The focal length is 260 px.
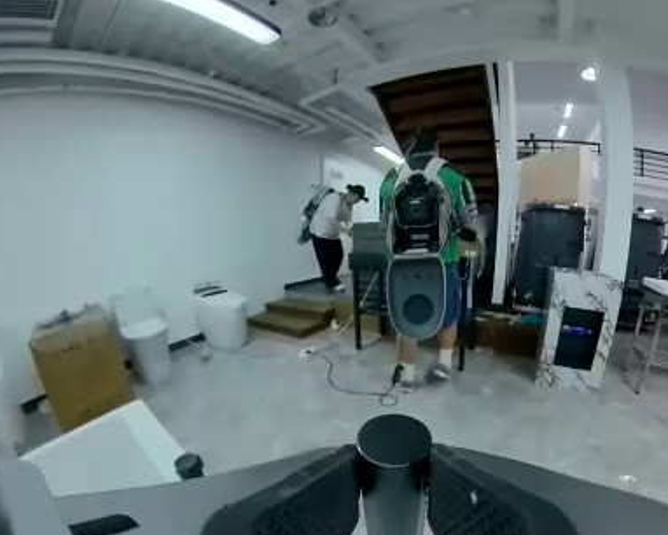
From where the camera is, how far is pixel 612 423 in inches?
31.50

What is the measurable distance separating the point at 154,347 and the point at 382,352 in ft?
6.213

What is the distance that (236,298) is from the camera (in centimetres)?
268.8

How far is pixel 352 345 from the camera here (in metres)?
2.428

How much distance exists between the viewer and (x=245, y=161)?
3309 mm

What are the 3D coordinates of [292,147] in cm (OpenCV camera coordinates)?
(-63.1, -174.8, 389.3)

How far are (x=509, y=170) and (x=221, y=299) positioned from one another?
121.62 inches

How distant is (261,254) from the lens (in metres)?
3.539

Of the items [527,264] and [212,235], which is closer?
[527,264]

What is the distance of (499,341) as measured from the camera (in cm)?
191.7

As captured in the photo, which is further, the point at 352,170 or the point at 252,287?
the point at 352,170

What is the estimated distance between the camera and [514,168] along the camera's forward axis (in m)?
2.168

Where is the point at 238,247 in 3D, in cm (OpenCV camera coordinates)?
(-115.7, -26.0, 328.0)

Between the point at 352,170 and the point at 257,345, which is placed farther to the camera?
the point at 352,170

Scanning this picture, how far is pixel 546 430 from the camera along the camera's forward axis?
93.7 centimetres

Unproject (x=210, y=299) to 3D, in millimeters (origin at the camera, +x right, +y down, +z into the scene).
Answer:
(-1254, 293, 2649)

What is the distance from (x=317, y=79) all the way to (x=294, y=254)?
2.269 metres

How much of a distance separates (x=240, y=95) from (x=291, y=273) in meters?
2.322

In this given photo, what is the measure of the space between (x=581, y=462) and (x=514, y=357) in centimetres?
119.5

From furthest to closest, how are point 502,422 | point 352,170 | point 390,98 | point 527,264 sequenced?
point 352,170 → point 390,98 → point 527,264 → point 502,422

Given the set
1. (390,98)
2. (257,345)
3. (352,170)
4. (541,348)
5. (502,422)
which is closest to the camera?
(502,422)

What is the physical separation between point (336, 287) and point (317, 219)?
97.5 centimetres

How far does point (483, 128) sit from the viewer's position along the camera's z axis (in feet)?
9.115
